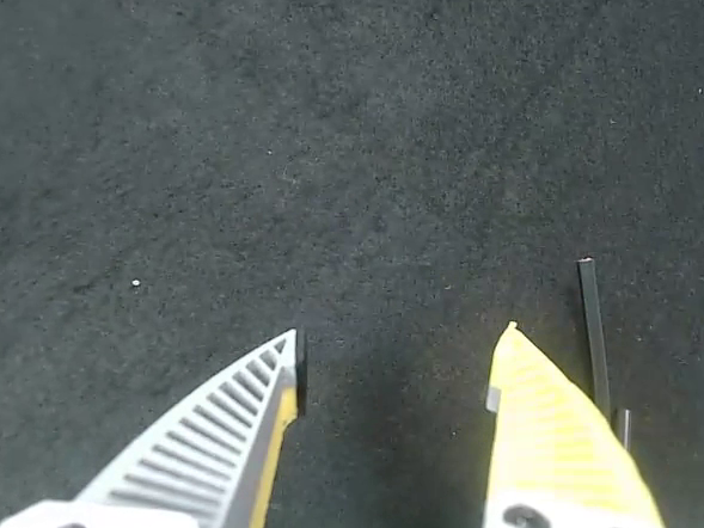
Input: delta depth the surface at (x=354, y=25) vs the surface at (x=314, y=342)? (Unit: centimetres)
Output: by 3.2 centimeters
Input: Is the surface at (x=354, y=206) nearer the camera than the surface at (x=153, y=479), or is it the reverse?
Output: The closer one is the surface at (x=153, y=479).
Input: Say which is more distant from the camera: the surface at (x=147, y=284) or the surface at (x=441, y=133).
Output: The surface at (x=441, y=133) is further away.
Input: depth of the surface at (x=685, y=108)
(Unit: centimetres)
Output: Maybe 22.4 centimeters.
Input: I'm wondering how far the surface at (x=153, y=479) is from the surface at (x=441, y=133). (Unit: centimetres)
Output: About 15.9 centimeters.
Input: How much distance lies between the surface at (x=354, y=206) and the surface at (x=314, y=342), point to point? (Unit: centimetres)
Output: Close to 5.0 centimeters.
